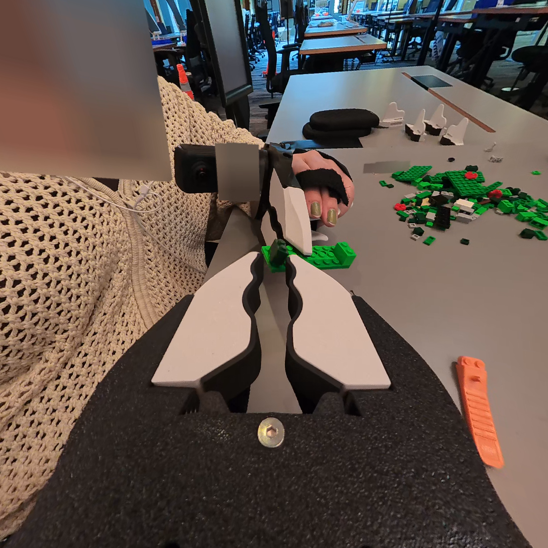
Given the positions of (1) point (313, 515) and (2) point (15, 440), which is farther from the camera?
(2) point (15, 440)

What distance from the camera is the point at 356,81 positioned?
3.636 ft

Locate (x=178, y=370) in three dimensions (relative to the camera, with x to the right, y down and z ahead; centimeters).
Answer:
(-2.7, 2.7, 6.6)

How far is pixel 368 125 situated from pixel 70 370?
2.535 ft

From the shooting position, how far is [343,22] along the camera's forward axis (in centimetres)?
338.2

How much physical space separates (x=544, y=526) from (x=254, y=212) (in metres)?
0.306

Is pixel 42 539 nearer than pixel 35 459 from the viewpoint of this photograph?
Yes

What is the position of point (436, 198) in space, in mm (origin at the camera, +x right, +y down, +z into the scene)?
(241, -111, 340)

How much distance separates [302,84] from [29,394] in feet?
4.851

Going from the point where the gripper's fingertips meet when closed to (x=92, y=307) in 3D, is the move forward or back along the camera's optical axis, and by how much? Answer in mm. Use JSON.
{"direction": "forward", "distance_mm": 64}

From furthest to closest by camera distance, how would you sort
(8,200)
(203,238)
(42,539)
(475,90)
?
1. (475,90)
2. (203,238)
3. (8,200)
4. (42,539)

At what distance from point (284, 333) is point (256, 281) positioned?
138 millimetres

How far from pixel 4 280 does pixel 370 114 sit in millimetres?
791

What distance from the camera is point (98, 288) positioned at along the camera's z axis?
0.210 m

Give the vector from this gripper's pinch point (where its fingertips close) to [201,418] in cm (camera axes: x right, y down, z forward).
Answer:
(-1.6, 4.2, -9.2)

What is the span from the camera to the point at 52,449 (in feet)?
0.617

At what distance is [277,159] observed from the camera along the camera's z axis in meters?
0.194

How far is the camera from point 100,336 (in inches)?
8.52

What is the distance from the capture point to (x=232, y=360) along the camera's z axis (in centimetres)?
6.8

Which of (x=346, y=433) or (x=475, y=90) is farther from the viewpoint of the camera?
(x=475, y=90)

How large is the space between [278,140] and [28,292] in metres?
0.655

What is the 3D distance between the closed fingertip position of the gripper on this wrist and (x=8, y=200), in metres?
0.196

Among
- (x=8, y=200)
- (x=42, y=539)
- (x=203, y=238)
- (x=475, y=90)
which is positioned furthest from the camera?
(x=475, y=90)

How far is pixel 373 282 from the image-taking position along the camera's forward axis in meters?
0.261

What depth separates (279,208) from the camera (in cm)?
18.6

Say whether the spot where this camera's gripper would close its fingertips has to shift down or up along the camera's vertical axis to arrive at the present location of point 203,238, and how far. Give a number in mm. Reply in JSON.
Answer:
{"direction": "up", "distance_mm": 49}

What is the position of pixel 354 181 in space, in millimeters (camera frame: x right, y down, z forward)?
(144, -167, 415)
